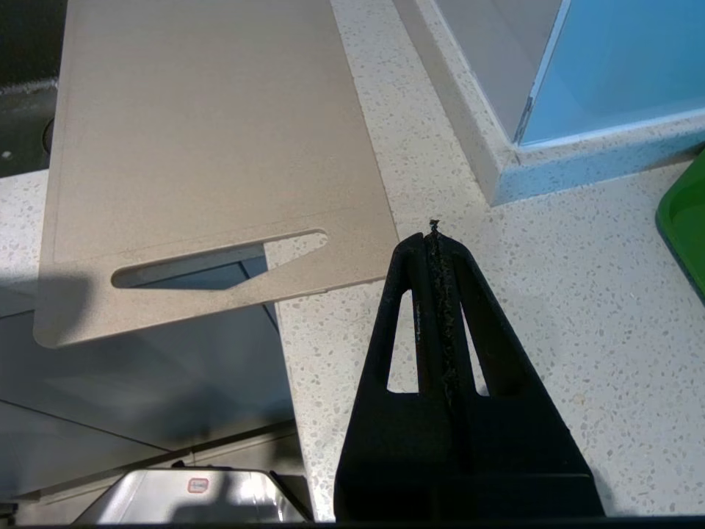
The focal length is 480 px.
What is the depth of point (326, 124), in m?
0.396
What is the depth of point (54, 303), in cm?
32.7
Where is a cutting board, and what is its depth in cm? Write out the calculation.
Location: (211, 156)
Edge pixels: (50, 173), (378, 173)
Span in pixels = 378 − 50 = 328 px
True span ≈ 26.4 cm
Distance from the camera = focal length × true span / span in pixels = 480 × 26.4 / 328 = 38.6 cm
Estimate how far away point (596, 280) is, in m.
0.323
